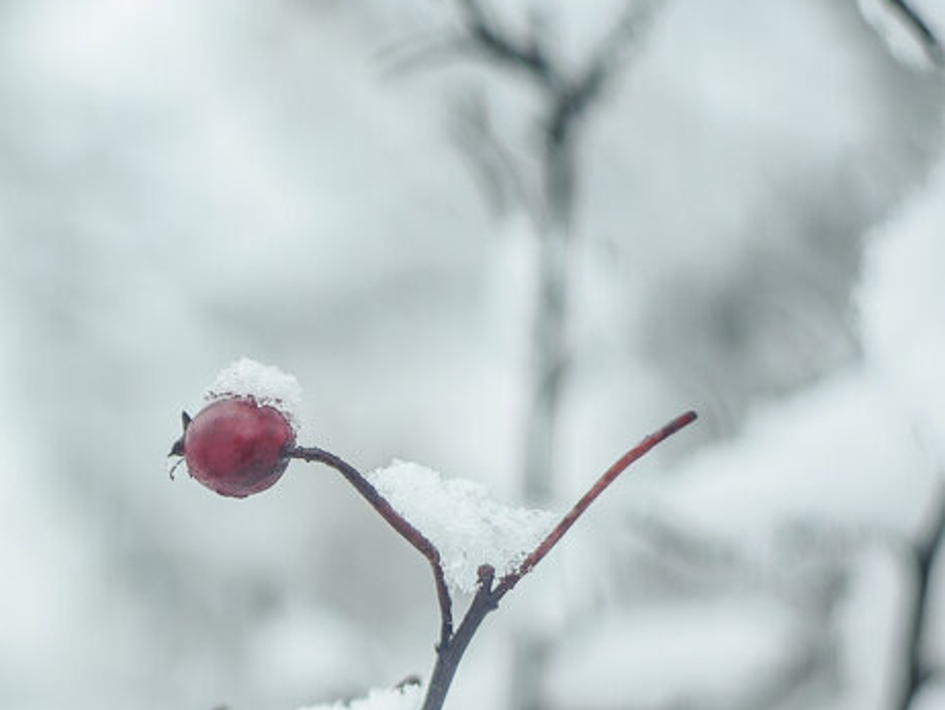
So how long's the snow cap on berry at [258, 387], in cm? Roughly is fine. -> 1cm
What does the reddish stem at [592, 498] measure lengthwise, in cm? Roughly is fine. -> 3cm
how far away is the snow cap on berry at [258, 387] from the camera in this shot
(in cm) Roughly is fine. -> 20cm
